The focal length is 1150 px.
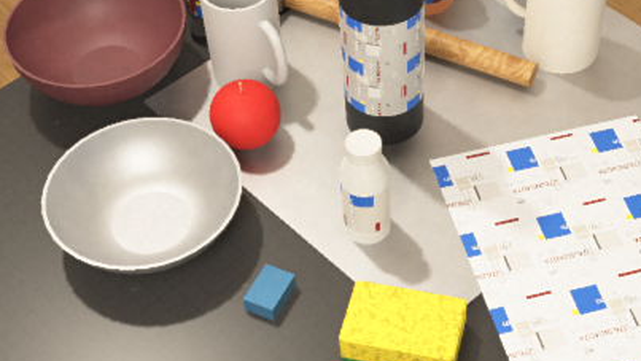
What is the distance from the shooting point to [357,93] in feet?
3.51

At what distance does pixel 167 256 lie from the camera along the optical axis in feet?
3.39

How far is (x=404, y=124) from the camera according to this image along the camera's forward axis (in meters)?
1.09

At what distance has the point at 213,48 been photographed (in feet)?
3.71

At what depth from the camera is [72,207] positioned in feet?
3.46

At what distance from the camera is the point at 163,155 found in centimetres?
109.3

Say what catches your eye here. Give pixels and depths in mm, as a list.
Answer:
- bowl [96, 34]: 1224 mm
- mug [242, 31]: 1099 mm
- block [269, 291]: 988 mm

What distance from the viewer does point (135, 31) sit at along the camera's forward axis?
1.22 metres

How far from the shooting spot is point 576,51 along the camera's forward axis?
1137 mm
